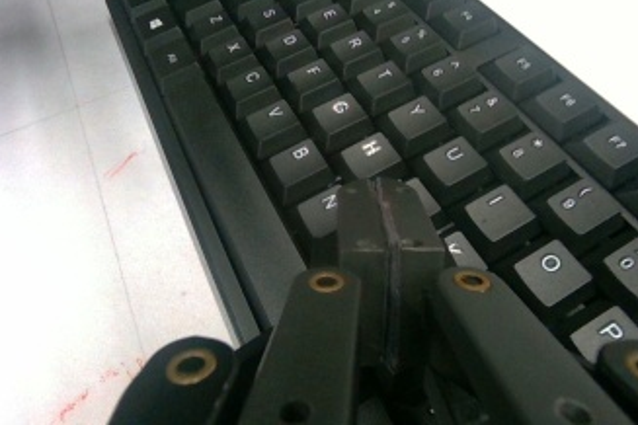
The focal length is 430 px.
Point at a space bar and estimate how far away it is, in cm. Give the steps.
Pixel: (264, 256)
Edges: (208, 207), (260, 184)
Size in pixels = √((260 − 208)² + (207 − 184)²) = 57 px
True size ≈ 1.6 cm
Depth = focal length × true size / size in pixels = 430 × 1.6 / 57 = 12.1 cm
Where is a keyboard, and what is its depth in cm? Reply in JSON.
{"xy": [330, 71], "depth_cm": 14.2}
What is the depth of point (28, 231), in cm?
14.2
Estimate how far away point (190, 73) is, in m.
0.15
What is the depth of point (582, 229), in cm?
10.5
